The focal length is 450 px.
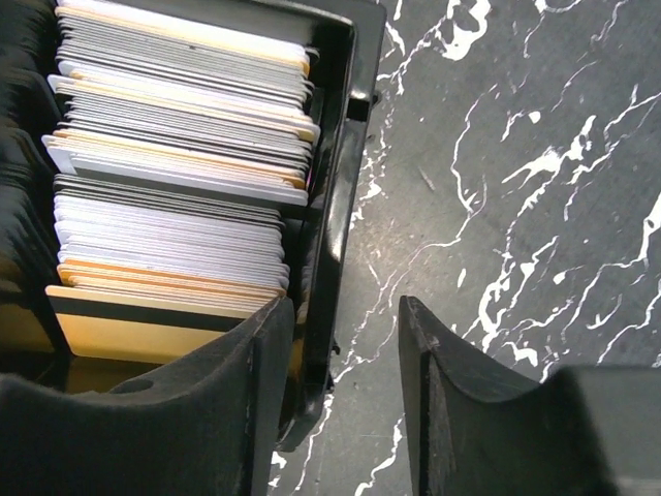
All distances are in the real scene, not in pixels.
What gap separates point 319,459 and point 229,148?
0.555 feet

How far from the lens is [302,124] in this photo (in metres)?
0.17

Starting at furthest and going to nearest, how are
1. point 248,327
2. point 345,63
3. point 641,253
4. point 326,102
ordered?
point 641,253 > point 326,102 > point 345,63 > point 248,327

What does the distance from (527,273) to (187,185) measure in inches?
7.15

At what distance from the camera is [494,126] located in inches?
9.11

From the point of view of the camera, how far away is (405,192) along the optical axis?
23.0 cm

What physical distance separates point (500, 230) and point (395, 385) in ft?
0.34

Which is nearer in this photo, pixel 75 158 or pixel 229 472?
pixel 229 472

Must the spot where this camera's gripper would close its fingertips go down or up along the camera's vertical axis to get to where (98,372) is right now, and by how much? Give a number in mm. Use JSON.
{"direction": "down", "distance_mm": 34}

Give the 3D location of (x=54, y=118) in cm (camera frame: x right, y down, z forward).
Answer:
(-10.4, -4.9, 17.7)

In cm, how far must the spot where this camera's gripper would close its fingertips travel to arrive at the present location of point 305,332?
1.7

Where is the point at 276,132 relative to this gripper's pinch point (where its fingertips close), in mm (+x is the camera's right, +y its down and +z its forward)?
(-24, -63, 23)

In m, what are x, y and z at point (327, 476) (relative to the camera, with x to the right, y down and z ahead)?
(-0.001, 0.124, 0.242)

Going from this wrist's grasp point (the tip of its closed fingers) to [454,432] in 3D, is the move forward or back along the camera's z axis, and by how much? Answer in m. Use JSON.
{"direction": "back", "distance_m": 0.094}

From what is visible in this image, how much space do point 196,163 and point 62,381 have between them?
106 mm

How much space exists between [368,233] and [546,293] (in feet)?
0.36

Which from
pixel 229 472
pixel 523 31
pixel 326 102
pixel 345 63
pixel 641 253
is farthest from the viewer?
pixel 641 253

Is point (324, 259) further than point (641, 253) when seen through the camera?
No

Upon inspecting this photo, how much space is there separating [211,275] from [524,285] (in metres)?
0.17

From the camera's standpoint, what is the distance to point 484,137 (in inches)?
9.12

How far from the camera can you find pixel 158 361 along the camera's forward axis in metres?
0.21

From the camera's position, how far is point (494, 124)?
0.23 metres

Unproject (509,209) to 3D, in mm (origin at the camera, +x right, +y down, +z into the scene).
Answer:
(98, -21, 237)

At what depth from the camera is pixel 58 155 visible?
165 millimetres

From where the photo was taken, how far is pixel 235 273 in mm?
184

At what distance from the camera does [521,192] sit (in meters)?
0.24

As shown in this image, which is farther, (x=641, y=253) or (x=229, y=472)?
(x=641, y=253)
